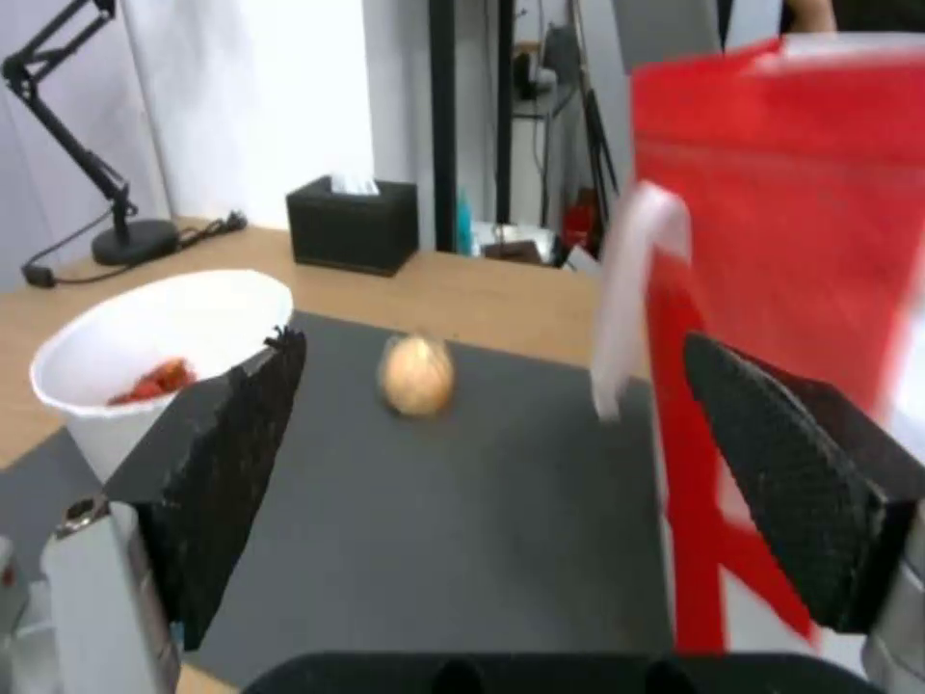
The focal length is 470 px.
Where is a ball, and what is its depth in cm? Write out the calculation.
Position in the image: (414, 374)
Edge pixels: (379, 375), (454, 375)
Size in pixels = 454 − 379 = 75 px
Physical size ≈ 8.4 cm
Depth = focal length × physical size ÷ size in pixels = 470 × 8.4 ÷ 75 = 52.6 cm
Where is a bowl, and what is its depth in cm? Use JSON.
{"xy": [159, 336], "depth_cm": 55.2}
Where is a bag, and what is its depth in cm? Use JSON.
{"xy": [791, 289], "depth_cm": 16.9}
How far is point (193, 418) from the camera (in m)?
0.089
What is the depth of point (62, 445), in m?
0.516
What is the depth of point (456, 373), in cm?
58.4
